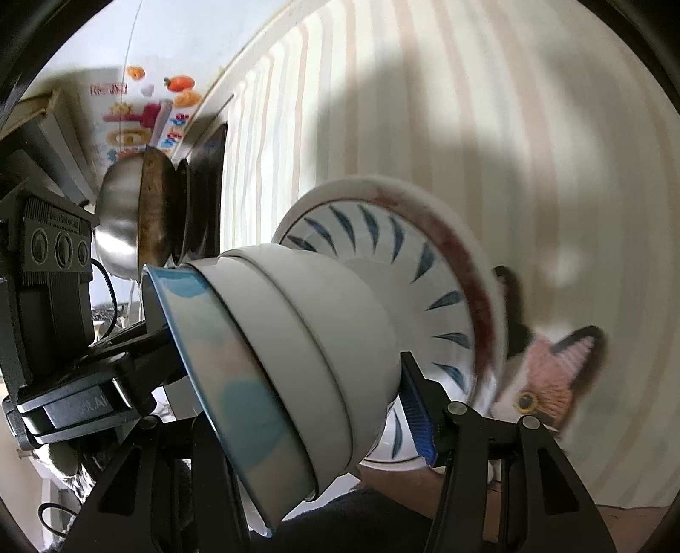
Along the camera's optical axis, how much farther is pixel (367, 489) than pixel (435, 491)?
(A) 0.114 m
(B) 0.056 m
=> B
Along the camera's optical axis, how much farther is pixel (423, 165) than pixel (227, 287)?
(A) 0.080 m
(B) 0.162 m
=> A
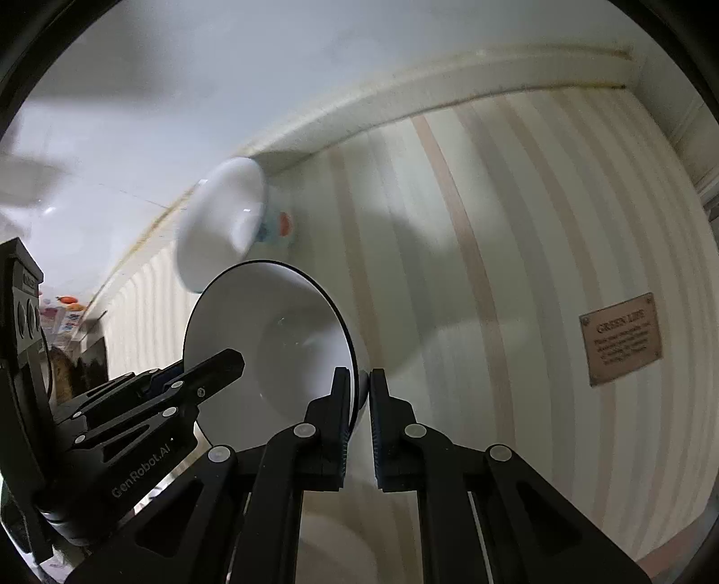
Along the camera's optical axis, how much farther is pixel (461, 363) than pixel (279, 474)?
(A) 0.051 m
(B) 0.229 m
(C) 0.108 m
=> C
